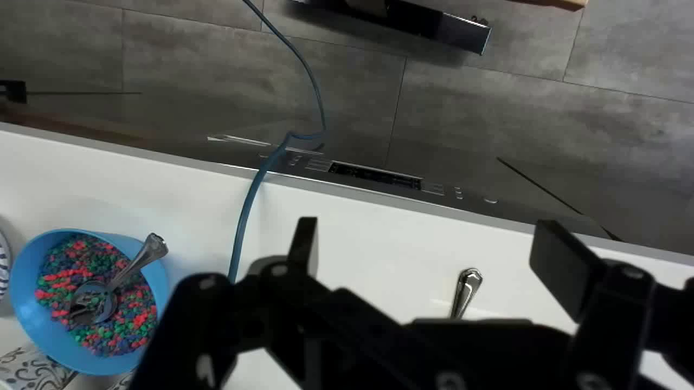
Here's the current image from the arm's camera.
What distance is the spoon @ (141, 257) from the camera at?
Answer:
16 inches
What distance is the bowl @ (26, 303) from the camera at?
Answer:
18 inches
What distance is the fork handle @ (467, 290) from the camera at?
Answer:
17 inches
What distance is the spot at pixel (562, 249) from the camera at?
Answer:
5 inches
